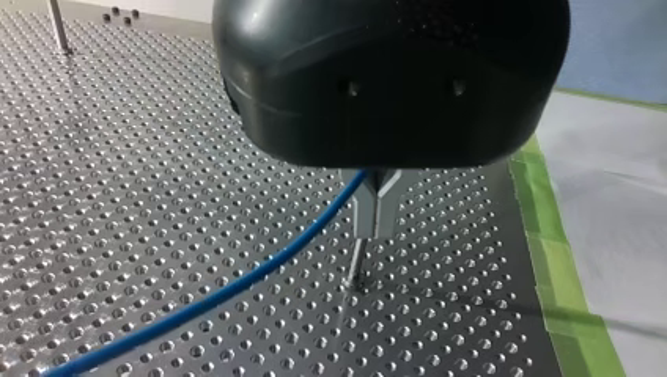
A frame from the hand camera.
Query: Now determine: the surface at (74, 63) or the surface at (474, 209), which is farther from the camera?
Result: The surface at (74, 63)
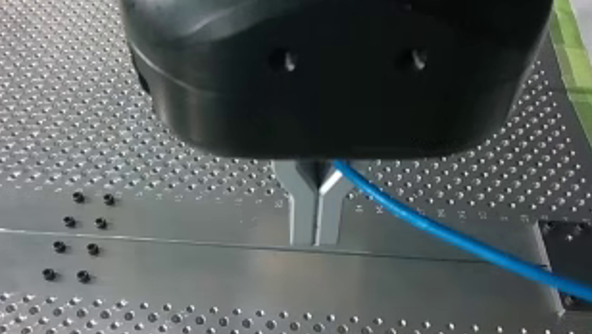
Query: Now determine: the surface at (581, 16) or the surface at (368, 306), which is farther from the camera?
Result: The surface at (581, 16)
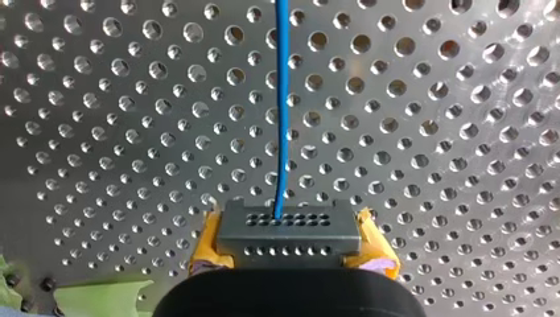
Query: Now determine: the surface at (87, 37) or the surface at (287, 239), which is farther from the camera?
Result: The surface at (87, 37)
